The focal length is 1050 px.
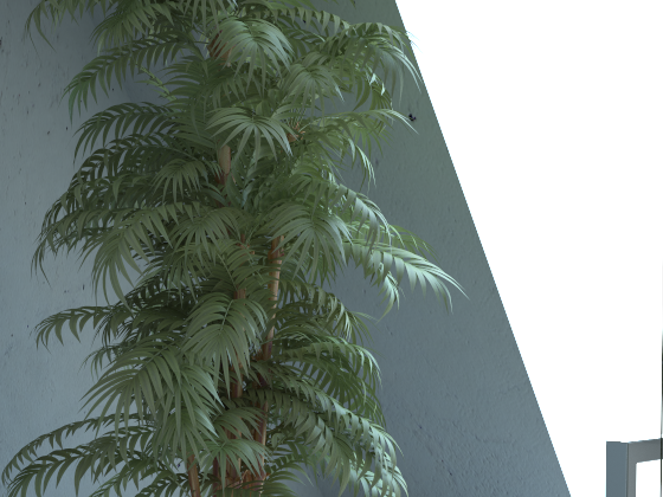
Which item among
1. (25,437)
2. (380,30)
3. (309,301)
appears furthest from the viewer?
(25,437)

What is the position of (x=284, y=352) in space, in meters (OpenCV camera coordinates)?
(-0.10, 0.23, 2.28)

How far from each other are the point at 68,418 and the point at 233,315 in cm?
138

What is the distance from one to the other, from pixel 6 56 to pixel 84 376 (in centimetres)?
101

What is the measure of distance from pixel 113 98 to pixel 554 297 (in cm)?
155

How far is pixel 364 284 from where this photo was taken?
132 inches

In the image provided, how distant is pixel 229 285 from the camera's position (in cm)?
225

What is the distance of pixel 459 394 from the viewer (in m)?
3.40

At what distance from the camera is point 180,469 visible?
3.57 m

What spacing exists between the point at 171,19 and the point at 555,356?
1.76 metres

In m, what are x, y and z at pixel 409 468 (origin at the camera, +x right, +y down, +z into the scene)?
(0.28, 0.79, 3.75)

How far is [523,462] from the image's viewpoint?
3407mm

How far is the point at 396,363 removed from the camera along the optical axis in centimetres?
348

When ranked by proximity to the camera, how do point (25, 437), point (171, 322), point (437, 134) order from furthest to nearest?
point (25, 437) > point (437, 134) > point (171, 322)

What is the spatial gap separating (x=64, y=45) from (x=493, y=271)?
149 cm

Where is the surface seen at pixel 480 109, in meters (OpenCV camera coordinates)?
(0.42, -0.39, 3.03)

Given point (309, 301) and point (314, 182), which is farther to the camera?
point (309, 301)

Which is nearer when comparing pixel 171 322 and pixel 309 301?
pixel 171 322

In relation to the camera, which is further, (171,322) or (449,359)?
(449,359)

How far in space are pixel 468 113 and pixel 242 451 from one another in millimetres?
1373

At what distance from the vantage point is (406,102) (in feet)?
9.48

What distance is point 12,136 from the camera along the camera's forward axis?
312 cm

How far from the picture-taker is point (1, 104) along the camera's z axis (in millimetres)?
3101
